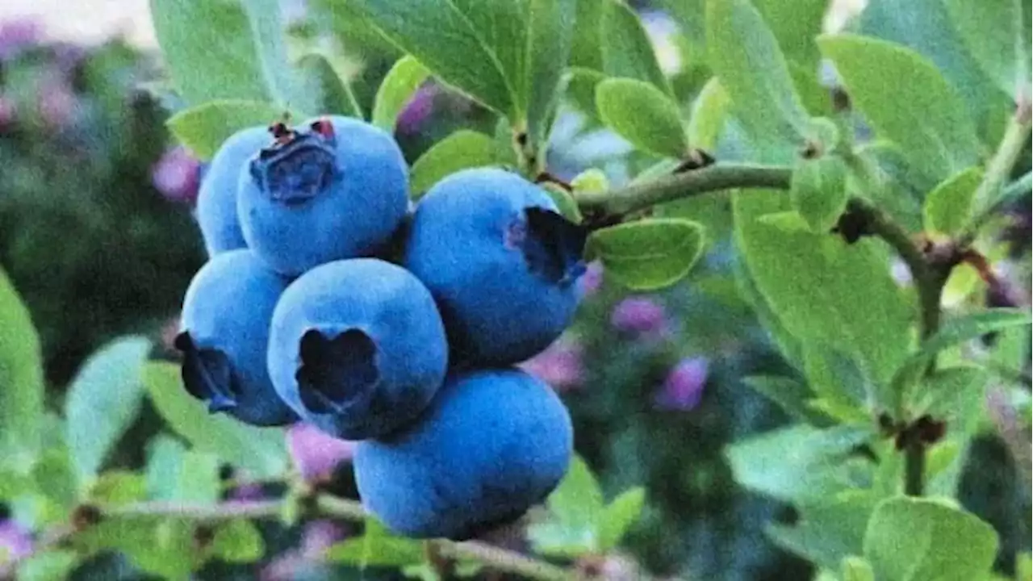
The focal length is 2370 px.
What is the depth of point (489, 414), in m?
0.169
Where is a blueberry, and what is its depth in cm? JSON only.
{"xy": [468, 457], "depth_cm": 16.9}
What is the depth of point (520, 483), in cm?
17.1
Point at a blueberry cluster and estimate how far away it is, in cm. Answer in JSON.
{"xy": [386, 319], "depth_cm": 16.3}
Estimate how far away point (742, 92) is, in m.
0.183
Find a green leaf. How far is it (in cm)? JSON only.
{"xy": [825, 287], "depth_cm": 20.4}
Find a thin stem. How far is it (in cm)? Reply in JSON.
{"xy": [685, 186], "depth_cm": 17.7}
